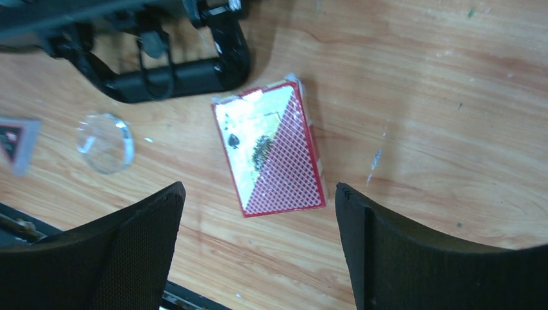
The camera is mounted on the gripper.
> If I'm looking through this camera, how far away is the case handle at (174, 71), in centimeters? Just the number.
20.1
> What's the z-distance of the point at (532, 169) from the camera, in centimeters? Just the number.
17.1
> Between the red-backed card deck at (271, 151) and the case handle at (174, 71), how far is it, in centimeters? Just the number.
9.2
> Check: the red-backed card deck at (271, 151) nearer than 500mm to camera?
yes
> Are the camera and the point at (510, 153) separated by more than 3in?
yes
